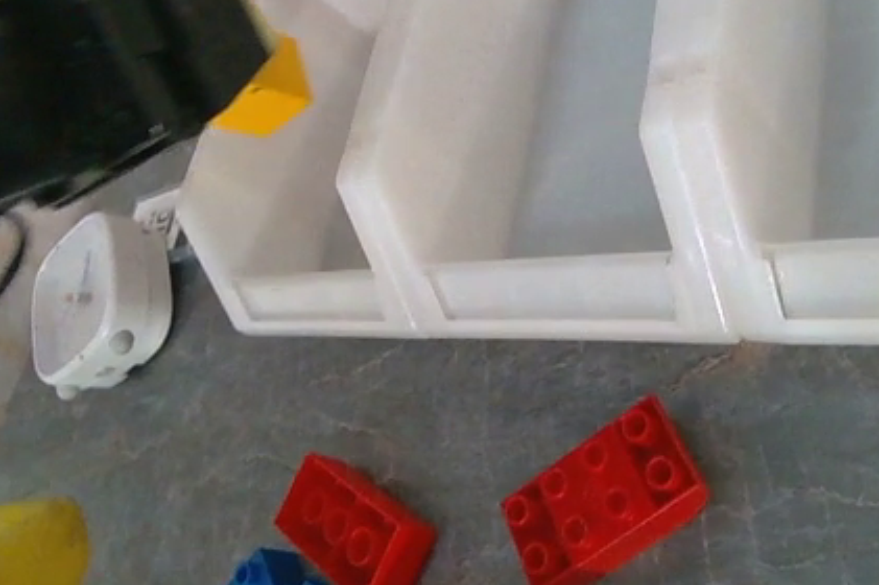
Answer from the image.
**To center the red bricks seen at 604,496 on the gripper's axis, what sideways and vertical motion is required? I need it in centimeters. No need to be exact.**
It's 3 cm to the right and 10 cm down in the gripper's frame.

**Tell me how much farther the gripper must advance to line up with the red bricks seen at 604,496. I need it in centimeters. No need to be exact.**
Something like 11 cm.

